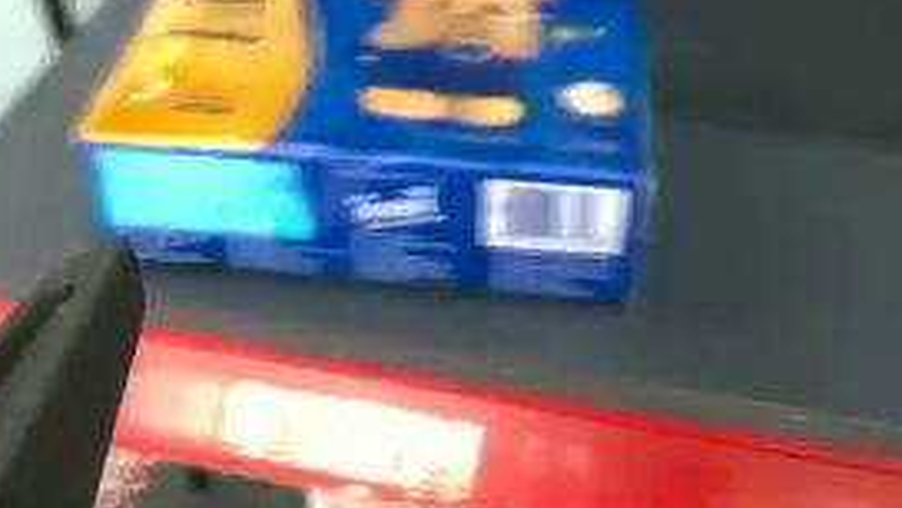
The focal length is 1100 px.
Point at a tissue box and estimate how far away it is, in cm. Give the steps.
Position in the image: (366, 117)
Endpoints: (112, 77), (644, 124)
Size in the image = sqrt((644 - 112)**2 + (124 - 77)**2) = 534 px
Actual size ~ 15.5 cm
Distance = focal length * actual size / size in the image = 1100 * 15.5 / 534 = 31.9 cm
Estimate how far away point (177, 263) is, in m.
0.334
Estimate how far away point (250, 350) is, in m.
0.315
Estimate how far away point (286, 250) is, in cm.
32.1
